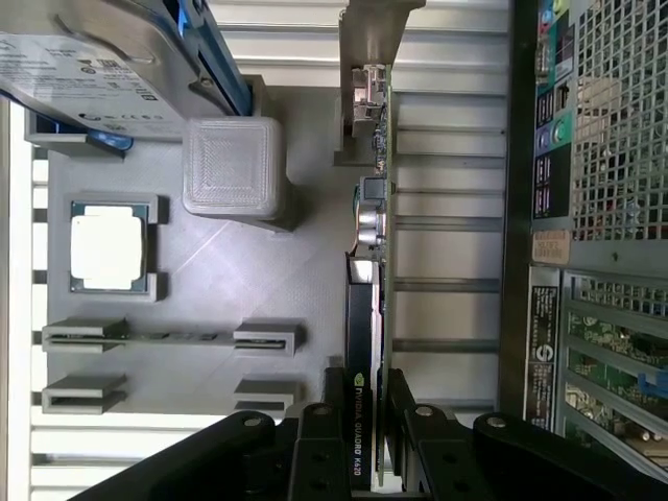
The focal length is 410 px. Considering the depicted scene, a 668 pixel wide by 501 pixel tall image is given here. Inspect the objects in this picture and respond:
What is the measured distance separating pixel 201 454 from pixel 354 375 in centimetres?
6.9

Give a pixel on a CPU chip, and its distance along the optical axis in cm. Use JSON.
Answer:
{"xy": [105, 245], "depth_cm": 24.0}

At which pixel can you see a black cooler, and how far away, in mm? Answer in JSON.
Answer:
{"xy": [360, 314], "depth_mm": 149}

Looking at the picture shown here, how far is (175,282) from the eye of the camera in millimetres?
255

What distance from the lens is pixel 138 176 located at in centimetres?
25.4

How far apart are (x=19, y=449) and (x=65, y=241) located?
14.1 centimetres

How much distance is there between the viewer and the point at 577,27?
200 millimetres

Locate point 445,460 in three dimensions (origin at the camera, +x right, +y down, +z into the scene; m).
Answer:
(0.024, 0.044, 0.088)

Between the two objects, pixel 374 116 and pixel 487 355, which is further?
pixel 487 355

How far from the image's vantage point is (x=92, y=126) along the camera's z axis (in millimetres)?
223

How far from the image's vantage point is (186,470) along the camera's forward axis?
0.282 feet

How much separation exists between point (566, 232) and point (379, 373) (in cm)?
12.8

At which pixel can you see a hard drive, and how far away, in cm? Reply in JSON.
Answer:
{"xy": [85, 68], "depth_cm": 15.5}

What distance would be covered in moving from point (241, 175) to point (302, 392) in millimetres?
179

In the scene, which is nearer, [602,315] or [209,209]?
[209,209]

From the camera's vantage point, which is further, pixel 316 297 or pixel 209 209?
pixel 316 297

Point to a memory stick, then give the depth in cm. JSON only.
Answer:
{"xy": [168, 336], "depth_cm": 25.1}

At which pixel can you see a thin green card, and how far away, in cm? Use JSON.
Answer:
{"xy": [383, 209], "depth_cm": 15.2}

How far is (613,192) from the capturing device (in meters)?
0.173

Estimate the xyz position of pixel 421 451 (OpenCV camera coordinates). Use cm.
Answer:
(1.9, 4.4, 9.2)

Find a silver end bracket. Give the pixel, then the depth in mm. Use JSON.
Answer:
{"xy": [360, 63], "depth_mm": 160}

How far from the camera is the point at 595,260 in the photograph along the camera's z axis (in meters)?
0.183

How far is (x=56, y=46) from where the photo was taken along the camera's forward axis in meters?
0.140
